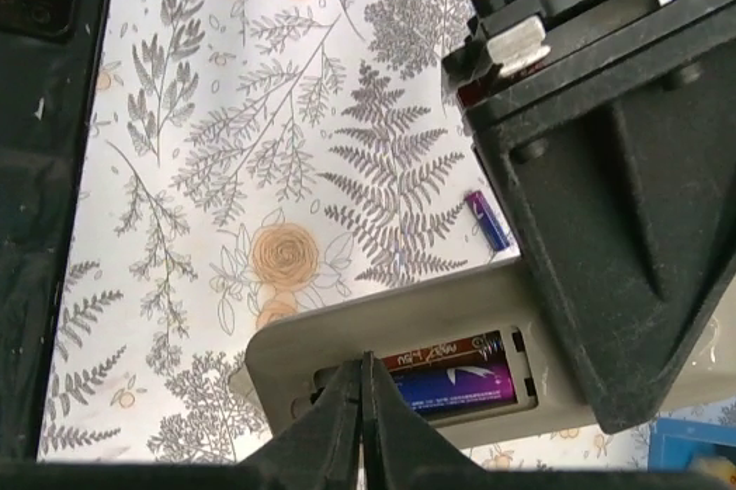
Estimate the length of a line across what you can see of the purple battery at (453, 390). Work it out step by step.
True span ≈ 1.1 cm
Edges: (451, 367), (456, 408)
Apparent span = √((456 - 451)² + (408 - 367)²) = 41 px
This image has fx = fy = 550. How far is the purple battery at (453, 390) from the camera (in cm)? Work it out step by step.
Distance = focal length × true span / apparent span = 550 × 1.1 / 41 = 14.8 cm
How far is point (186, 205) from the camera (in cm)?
30.9
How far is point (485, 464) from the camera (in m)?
0.353
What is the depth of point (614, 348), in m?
0.124
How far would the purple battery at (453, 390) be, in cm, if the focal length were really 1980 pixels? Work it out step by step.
Distance = focal length × true span / apparent span = 1980 × 1.1 / 41 = 53.1 cm
